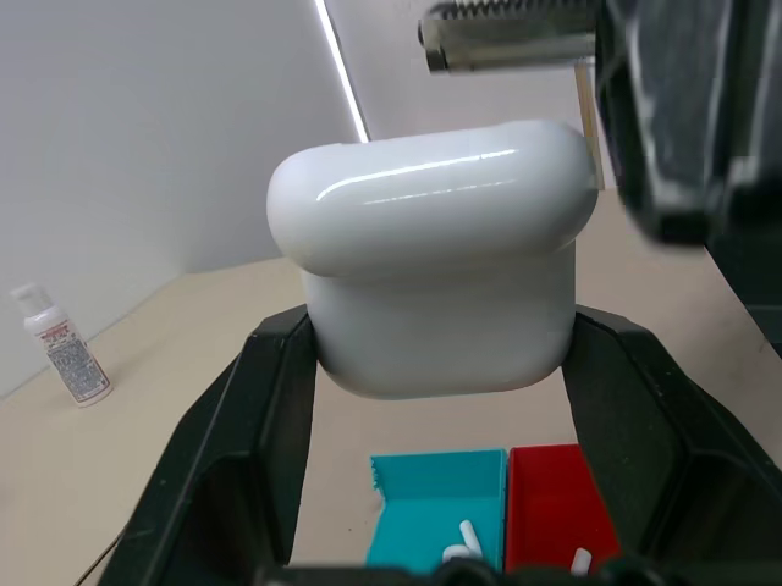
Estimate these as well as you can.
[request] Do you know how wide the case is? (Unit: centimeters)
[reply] 4.6 centimetres.
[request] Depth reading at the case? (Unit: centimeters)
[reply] 8.0 centimetres.
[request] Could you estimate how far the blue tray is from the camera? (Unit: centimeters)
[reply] 24.1 centimetres.
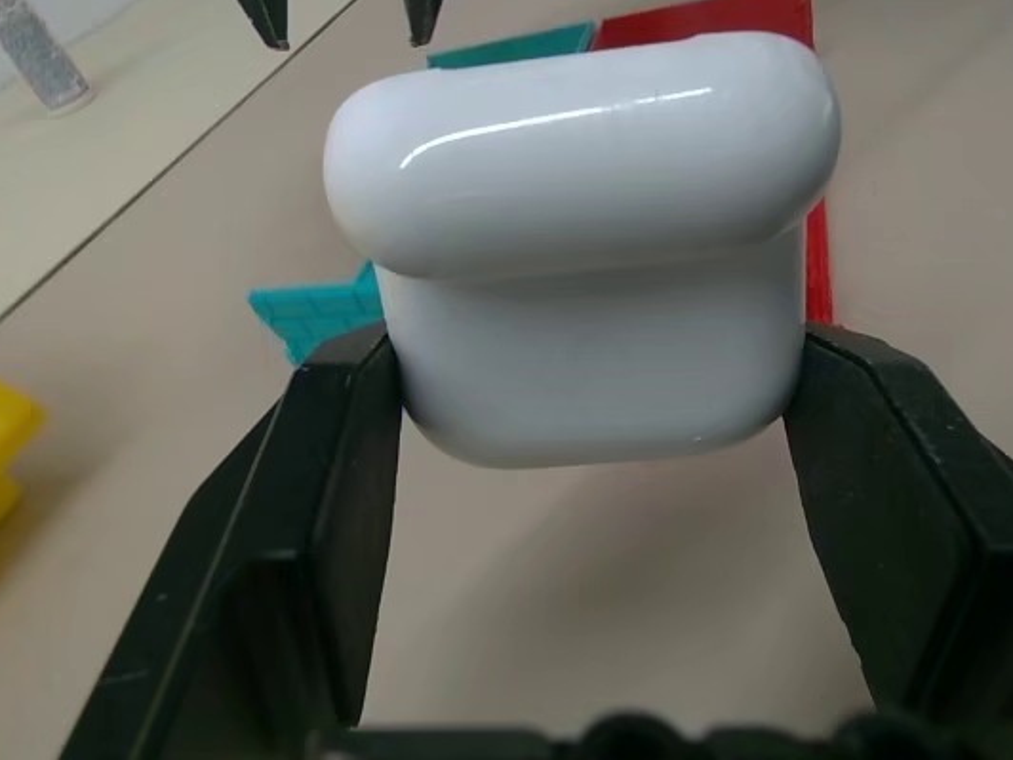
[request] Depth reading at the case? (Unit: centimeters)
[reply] 7.2 centimetres.
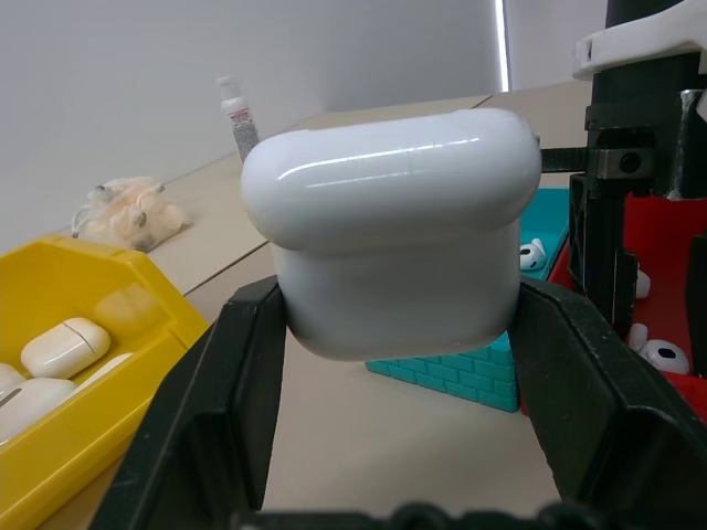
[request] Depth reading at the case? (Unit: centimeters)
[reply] 7.0 centimetres.
